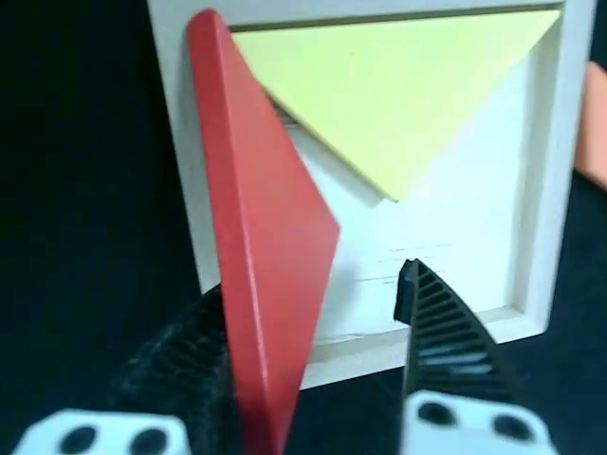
**Question:** How far is the tray near (179, 143) from where the picture was taken?
A: 39 millimetres
B: 116 millimetres
C: 67 millimetres
**Answer:** B: 116 millimetres

**Question:** Depth estimate for the yellow triangle near (398, 90), please.
A: 123 millimetres
B: 52 millimetres
C: 80 millimetres
D: 191 millimetres
**Answer:** A: 123 millimetres

**Question:** Looking from the camera, how much further away is the spot at pixel (93, 279) than the spot at pixel (116, 28)? Roughly is fine.
**Answer:** 20 millimetres.

